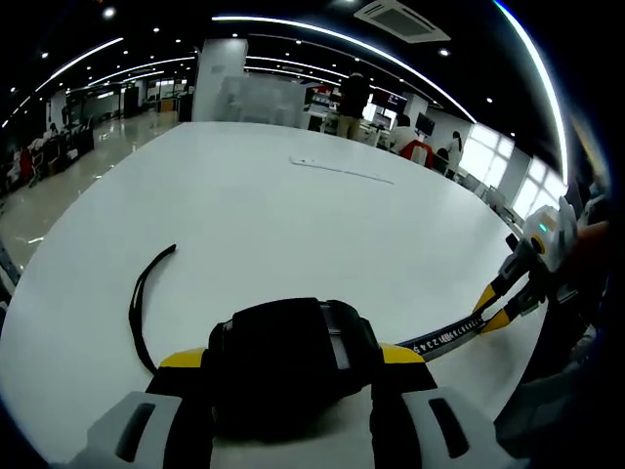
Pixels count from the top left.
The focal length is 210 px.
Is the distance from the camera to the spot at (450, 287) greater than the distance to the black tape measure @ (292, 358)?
yep
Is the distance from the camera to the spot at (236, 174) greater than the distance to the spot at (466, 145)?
nope
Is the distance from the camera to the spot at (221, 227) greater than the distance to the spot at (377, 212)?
nope
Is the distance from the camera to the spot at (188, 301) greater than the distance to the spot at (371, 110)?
nope
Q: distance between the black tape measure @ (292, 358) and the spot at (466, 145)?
6.814 m
